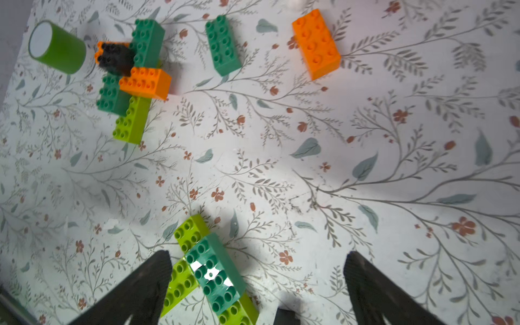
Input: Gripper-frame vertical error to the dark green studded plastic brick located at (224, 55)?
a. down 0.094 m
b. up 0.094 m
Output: b
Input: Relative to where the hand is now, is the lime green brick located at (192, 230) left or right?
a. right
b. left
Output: b
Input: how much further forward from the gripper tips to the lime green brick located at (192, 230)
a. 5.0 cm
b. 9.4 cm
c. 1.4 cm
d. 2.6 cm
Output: b
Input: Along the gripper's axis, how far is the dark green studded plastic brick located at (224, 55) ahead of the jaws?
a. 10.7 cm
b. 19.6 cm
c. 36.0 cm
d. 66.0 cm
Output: b
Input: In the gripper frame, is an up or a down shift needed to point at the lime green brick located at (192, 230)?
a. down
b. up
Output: a
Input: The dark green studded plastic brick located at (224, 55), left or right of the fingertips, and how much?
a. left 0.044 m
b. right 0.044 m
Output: a
